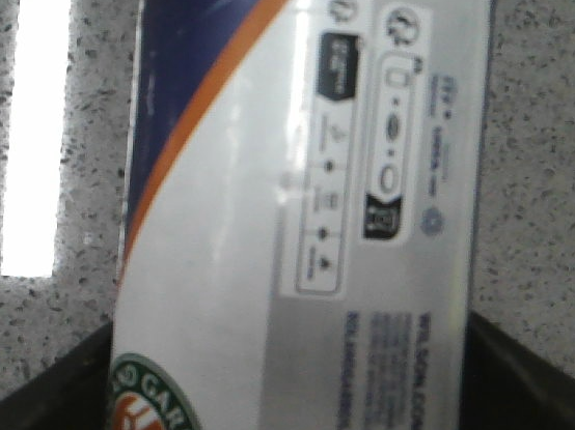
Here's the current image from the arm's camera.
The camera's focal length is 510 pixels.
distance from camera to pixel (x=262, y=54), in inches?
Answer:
About 3.0in from the camera.
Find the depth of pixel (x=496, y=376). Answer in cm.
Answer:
9.2cm.
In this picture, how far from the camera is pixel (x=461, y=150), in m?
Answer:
Looks like 0.082m.
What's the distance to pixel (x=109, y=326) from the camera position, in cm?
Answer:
The depth is 11.2cm.
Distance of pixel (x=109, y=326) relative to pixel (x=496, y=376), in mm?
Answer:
roughly 79mm
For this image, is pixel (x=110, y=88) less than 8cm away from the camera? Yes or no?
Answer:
No
